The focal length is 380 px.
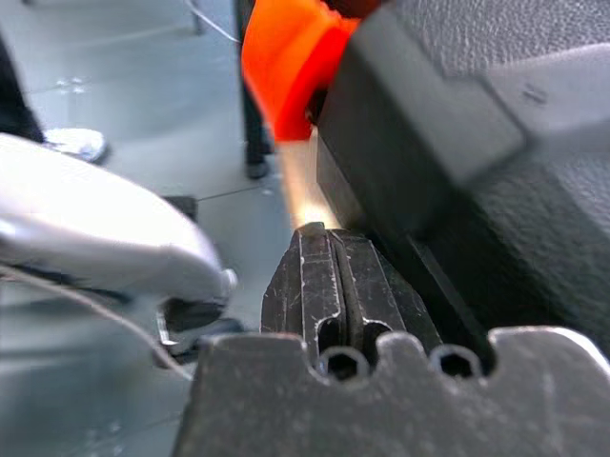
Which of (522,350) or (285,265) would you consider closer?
(522,350)

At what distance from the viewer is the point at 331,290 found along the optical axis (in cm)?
6.7

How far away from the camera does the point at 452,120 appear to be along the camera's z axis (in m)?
0.068

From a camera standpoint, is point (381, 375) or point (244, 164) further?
point (244, 164)

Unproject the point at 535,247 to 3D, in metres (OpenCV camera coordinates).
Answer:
(0.042, 0.004, 0.066)

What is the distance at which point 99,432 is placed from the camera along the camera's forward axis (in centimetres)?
66.9

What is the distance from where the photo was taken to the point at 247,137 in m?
0.803

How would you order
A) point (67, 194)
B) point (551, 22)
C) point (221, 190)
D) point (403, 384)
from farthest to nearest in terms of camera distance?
point (221, 190)
point (67, 194)
point (551, 22)
point (403, 384)

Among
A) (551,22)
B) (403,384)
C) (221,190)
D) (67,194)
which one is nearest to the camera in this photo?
(403,384)

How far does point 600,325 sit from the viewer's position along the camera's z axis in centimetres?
6.2

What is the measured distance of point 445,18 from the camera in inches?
2.65

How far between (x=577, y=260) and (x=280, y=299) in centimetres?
5.2

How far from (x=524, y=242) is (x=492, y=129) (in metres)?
0.021

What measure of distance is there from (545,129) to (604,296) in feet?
0.099

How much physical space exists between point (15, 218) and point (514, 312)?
32.4cm

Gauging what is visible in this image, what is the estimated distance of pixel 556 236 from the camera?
2.57 inches

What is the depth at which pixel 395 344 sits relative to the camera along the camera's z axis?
5.4 centimetres

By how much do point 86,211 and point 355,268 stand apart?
305mm

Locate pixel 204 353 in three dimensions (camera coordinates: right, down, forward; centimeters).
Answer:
(-1.3, 1.7, 5.0)

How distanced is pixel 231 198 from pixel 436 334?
0.834 metres

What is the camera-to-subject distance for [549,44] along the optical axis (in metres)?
0.065

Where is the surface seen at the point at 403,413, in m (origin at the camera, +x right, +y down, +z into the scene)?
(0.011, 0.021, 0.041)

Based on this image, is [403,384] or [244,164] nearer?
[403,384]
